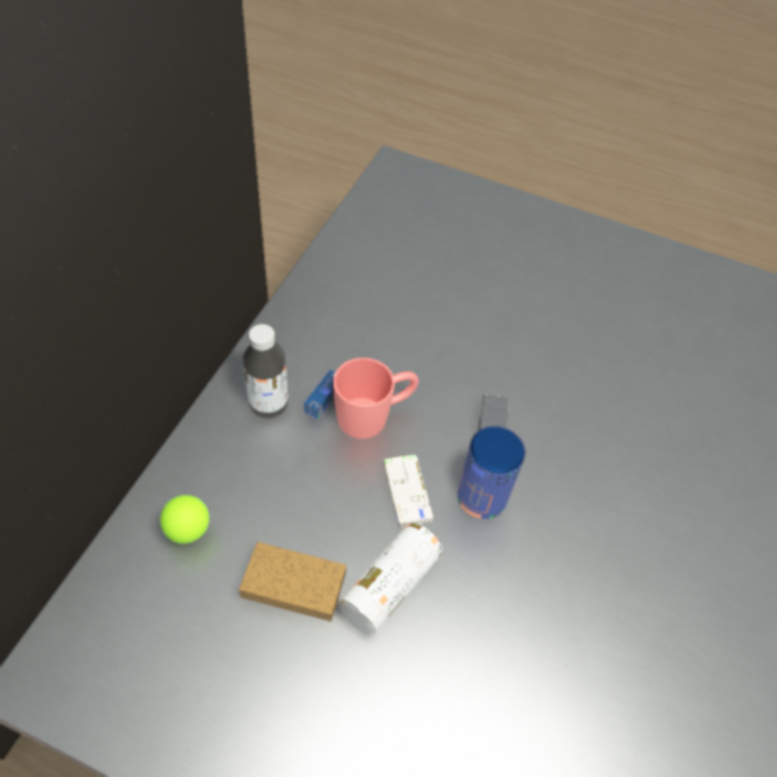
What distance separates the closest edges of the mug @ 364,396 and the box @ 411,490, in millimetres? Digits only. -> 45
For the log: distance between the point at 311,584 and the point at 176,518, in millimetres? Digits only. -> 175
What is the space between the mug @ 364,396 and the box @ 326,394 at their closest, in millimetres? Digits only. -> 14
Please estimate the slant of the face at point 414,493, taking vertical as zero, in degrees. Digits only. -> 90
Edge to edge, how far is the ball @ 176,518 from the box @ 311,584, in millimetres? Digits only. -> 63
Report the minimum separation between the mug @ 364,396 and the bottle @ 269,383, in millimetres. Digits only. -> 65
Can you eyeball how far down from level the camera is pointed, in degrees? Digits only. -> 54
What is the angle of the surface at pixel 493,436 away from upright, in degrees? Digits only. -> 90
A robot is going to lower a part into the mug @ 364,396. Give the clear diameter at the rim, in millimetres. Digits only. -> 73
